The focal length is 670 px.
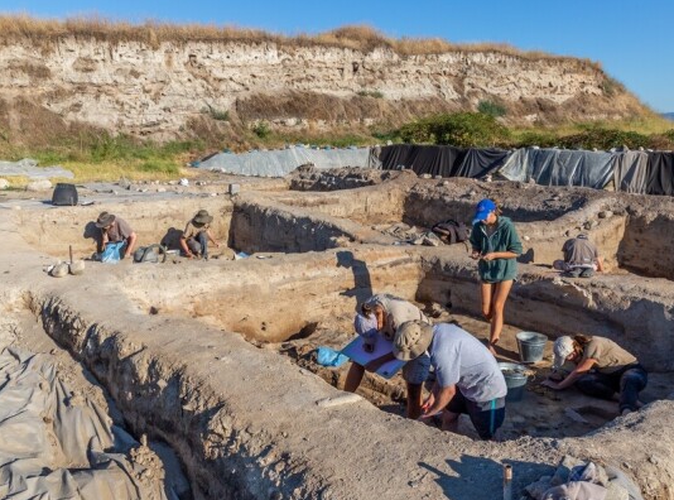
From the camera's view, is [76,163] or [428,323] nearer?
[428,323]

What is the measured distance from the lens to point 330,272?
7.56 meters

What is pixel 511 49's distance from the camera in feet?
121

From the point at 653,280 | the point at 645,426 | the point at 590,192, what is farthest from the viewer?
the point at 590,192

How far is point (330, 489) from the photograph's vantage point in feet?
10.1

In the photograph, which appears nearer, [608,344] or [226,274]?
[608,344]

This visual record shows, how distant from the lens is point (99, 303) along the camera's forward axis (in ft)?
19.4

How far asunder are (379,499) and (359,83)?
30528 mm

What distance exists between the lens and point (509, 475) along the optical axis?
2.85 meters

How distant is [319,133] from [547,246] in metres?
21.2

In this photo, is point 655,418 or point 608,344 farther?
point 608,344

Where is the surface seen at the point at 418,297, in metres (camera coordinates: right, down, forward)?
(0.98, 0.57, 8.04)

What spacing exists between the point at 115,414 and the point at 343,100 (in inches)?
1083

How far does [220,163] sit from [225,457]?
62.0 feet

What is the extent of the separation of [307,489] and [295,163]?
1885 centimetres

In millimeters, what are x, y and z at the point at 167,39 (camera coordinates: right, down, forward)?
(-7168, -8874, 28050)

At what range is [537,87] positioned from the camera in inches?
1437

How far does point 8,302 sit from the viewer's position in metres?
6.46

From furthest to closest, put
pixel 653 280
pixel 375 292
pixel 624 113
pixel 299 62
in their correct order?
pixel 624 113, pixel 299 62, pixel 375 292, pixel 653 280

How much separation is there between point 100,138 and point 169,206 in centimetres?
1478

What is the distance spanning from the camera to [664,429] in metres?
3.57

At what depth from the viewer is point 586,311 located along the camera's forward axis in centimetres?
645

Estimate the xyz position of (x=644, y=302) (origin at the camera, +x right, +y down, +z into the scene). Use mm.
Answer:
(2748, 468, 5991)
